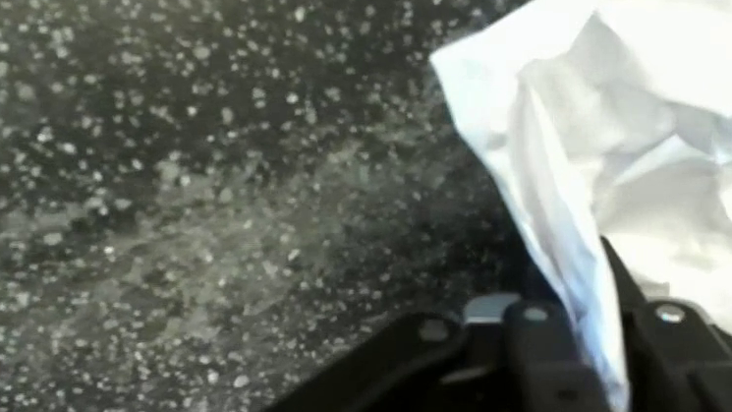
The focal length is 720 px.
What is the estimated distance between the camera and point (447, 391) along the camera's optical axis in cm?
11.8

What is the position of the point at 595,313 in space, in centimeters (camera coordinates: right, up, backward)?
(4.3, -2.0, -13.2)

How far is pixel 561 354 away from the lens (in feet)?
0.360

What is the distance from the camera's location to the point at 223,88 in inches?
5.92

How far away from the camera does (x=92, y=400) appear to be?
0.188m

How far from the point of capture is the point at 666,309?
0.412 ft

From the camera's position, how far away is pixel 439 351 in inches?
4.55

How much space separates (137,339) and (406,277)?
0.217 ft

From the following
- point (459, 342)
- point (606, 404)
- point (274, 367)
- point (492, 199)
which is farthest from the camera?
point (274, 367)

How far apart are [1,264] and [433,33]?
0.109 m

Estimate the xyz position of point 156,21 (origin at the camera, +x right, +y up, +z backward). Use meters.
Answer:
(-0.041, 0.036, -0.144)

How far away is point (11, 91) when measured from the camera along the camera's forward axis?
151mm

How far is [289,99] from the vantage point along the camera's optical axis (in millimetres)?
151

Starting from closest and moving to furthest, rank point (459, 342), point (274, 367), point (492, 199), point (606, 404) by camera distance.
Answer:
1. point (606, 404)
2. point (459, 342)
3. point (492, 199)
4. point (274, 367)

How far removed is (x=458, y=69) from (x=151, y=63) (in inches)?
2.42

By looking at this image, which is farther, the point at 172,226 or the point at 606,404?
the point at 172,226

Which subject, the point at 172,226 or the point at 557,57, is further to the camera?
the point at 172,226

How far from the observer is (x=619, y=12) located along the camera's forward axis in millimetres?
134

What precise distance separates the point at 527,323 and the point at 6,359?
0.129m

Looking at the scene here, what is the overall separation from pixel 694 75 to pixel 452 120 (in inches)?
1.96

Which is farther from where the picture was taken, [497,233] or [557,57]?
[497,233]

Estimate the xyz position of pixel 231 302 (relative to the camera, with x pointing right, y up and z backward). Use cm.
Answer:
(-3.1, -2.3, -17.5)

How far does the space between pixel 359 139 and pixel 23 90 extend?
0.068 m
